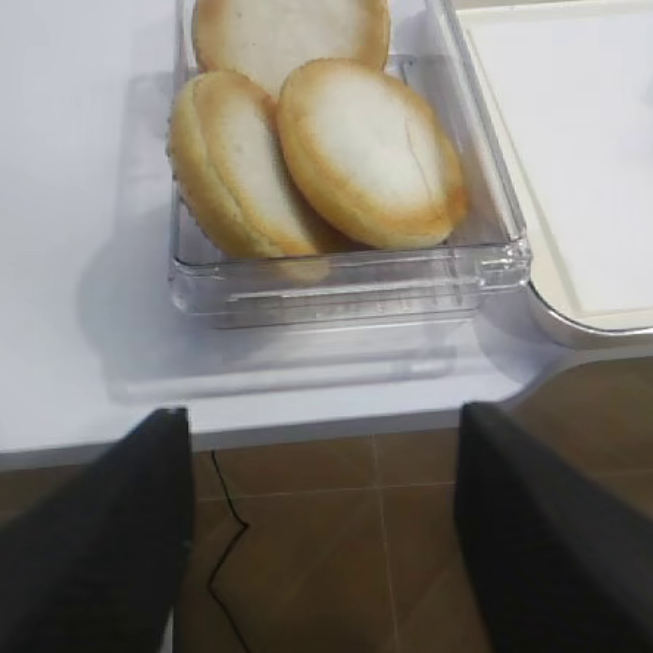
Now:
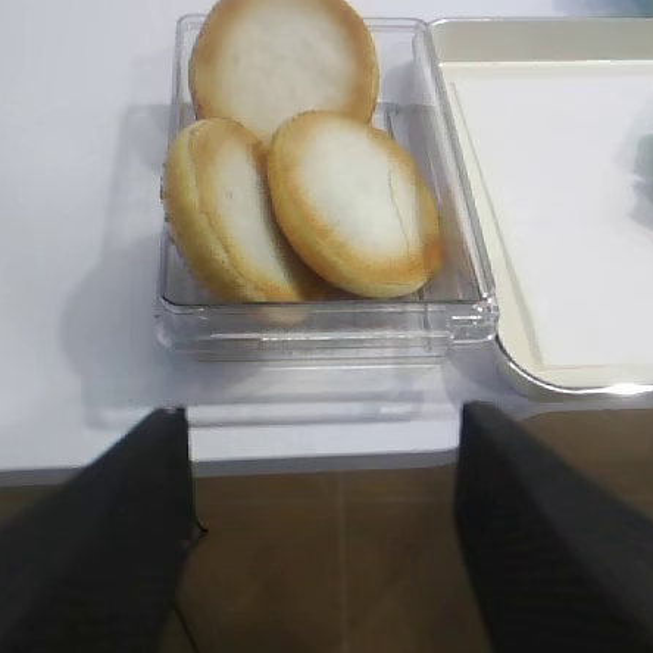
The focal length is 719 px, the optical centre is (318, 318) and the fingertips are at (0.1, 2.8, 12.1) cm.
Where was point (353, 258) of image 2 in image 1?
[373, 208]
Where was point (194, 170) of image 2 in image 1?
[200, 122]
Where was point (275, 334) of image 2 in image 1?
[296, 290]
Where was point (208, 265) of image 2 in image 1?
[219, 220]
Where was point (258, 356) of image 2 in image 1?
[280, 320]
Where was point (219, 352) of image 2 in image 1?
[239, 313]
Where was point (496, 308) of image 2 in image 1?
[528, 250]
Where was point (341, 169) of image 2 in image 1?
[355, 118]
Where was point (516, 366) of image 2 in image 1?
[553, 311]
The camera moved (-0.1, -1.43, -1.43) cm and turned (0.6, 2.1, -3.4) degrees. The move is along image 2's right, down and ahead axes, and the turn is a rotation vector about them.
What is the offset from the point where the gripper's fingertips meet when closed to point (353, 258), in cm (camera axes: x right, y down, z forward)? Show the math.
In image 1: (373, 208)
Lens distortion: small
Without the rotation = (373, 208) rotated by (-0.6, -2.1, 3.4) degrees = (353, 219)
Shift in y = 219 - 258 = -39 px
Pixels from centre = 219 - 318 = -99 px
Depth = (focal length * move down - pixels from centre * move ahead) / shift = (719 * (-1.43) - (-99) * (-1.43)) / (-39) = (-1028.17 - 141.57) / (-39) = -1169.74 / (-39) = 30.0 cm
Right of the camera = (x - centre x) * depth / focal length = (353 - 318) * 30.0 / 719 = 1.5 cm
Down from the camera = (y - centre y) * depth / focal length = (258 - 318) * 30.0 / 719 = -2.5 cm
From the fingertips = (right, down, depth) - fingertips = (1.5, -2.5, 30.0) - (0.1, 2.8, 12.1) = (1.4, -5.3, 17.9) cm
Between the fingers? no
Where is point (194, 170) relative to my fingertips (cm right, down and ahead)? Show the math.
In image 1: (200, 122)
Lens distortion: small
Without the rotation = (200, 122) rotated by (-0.6, -2.1, 3.4) degrees = (185, 121)
Shift in y = 121 - 170 = -49 px
Pixels from centre = 121 - 318 = -197 px
Depth = (focal length * move down - pixels from centre * move ahead) / shift = (719 * (-1.43) - (-197) * (-1.43)) / (-49) = (-1028.17 - 281.71) / (-49) = -1309.88 / (-49) = 26.7 cm
Right of the camera = (x - centre x) * depth / focal length = (194 - 318) * 26.7 / 719 = -4.6 cm
Down from the camera = (y - centre y) * depth / focal length = (170 - 318) * 26.7 / 719 = -5.5 cm
From the fingertips = (right, down, depth) - fingertips = (-4.6, -5.5, 26.7) - (0.1, 2.8, 12.1) = (-4.7, -8.3, 14.6) cm
Between the fingers? no
